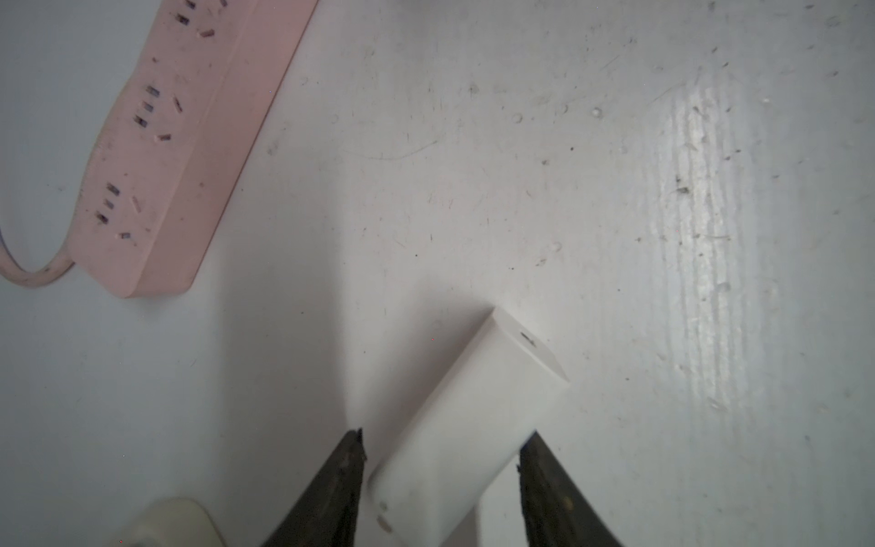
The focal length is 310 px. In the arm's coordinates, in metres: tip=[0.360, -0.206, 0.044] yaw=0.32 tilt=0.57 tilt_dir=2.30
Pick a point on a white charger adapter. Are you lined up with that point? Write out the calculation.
White charger adapter: pixel (478, 407)
Going straight down, the gripper lands at: (436, 441)
Offset right in the picture ≈ 0.014 m
Offset up in the picture ≈ 0.013 m
Picture right, in the arm's axes = (cos(yaw), sin(yaw)) = (cos(0.32), sin(0.32)) = (0.949, 0.315)
Picture up, in the arm's axes = (-sin(yaw), cos(yaw)) = (-0.315, 0.949)
Move = offset right × picture right + offset up × picture up = 0.014 × (0.949, 0.315) + 0.013 × (-0.315, 0.949) = (0.009, 0.017) m
Target = tip + move = (0.360, -0.206) + (0.009, 0.017) = (0.369, -0.189) m
Length of the move = √(0.009² + 0.017²) = 0.019 m
Lined up (within 0.02 m)? 0.019 < 0.02, so yes
